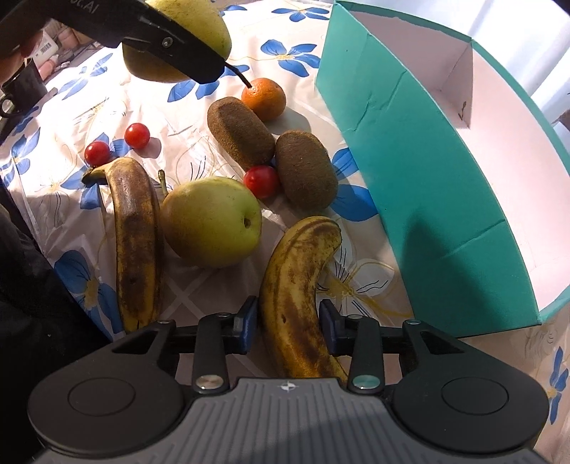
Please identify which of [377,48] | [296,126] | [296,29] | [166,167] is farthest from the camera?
[296,29]

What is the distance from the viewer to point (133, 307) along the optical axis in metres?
0.14

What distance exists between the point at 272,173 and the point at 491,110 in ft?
0.95

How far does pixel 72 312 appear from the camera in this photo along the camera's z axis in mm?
153

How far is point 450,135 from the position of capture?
0.362ft

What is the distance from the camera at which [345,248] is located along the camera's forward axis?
196mm

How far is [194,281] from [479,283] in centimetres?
17.8

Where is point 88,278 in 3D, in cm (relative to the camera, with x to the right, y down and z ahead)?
(-15.9, 3.0, 16.6)

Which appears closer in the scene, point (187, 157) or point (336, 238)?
point (336, 238)

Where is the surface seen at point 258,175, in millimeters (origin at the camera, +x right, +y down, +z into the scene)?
(-22, -48, 190)

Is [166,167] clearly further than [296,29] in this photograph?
No

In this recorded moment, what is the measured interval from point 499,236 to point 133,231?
21.1cm

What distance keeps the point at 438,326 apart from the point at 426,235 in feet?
0.21

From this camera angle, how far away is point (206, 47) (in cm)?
8.9

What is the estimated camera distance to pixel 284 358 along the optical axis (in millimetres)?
108

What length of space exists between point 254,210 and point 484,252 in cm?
13.0

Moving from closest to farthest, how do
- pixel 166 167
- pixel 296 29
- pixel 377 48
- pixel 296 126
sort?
pixel 377 48 → pixel 166 167 → pixel 296 126 → pixel 296 29

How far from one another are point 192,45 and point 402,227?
0.17 m

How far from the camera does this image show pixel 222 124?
0.18m

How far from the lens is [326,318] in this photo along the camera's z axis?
109 millimetres

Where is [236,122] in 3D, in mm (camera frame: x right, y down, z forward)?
(-39, -89, 185)

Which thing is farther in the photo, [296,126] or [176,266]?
[296,126]

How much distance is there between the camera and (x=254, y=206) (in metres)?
0.16
